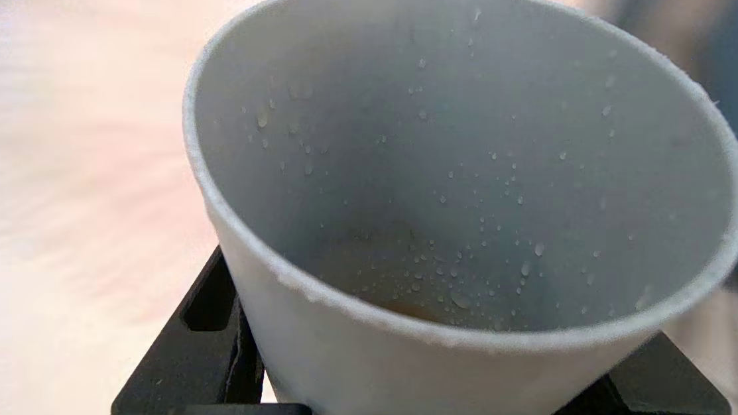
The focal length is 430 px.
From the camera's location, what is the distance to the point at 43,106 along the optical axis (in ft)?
1.430

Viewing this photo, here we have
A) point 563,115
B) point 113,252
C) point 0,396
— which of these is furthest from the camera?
point 113,252

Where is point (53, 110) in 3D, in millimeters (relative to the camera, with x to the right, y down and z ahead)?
(-324, -100, 433)

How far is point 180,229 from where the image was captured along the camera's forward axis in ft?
1.116

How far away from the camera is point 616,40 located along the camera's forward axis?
0.079 meters

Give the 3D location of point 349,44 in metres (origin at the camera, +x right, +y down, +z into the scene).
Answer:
(-0.004, -0.036, 0.098)

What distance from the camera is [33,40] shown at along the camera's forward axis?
523mm

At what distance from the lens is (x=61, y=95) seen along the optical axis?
0.451 m

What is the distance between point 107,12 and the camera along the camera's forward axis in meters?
0.576

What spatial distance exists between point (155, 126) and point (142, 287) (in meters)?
0.187

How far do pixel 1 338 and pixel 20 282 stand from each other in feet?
0.142

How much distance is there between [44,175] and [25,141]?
6.0 centimetres

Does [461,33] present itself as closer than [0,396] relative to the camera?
Yes

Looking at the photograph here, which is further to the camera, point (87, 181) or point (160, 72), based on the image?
point (160, 72)

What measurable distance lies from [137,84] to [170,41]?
0.095 meters

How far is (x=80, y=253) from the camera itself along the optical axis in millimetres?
319

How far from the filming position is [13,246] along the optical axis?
0.321 m
